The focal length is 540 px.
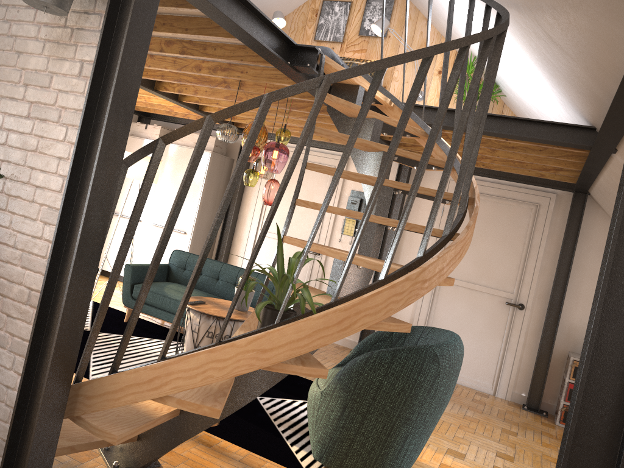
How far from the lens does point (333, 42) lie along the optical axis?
704cm

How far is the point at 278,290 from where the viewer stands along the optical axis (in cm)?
235

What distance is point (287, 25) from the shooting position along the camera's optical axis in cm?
734

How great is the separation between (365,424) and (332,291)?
0.89 m

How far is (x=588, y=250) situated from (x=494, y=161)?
4.96ft

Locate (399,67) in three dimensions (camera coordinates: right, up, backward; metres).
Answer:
(1.08, 1.77, -6.67)

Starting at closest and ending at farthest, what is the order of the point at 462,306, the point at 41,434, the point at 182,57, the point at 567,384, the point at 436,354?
the point at 41,434
the point at 436,354
the point at 182,57
the point at 567,384
the point at 462,306

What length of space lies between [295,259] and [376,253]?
894 mm

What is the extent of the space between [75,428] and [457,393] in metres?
4.13

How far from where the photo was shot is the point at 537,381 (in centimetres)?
571

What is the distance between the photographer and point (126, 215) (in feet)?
24.4

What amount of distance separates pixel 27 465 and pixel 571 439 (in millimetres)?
1942

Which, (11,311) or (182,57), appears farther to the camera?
(182,57)

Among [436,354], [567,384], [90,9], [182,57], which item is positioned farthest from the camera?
[567,384]

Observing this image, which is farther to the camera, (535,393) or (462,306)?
(462,306)

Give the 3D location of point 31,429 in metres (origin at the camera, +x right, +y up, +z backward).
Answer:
(-1.12, -0.88, -2.17)

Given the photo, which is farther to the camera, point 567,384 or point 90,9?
point 567,384

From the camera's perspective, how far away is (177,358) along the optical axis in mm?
2145

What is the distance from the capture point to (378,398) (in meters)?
3.06

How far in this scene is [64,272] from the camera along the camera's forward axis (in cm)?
218

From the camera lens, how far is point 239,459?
3.16 m

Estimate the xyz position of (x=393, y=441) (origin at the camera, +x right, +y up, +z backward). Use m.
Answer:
(0.47, -1.32, -3.09)

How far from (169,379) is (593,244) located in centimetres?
502
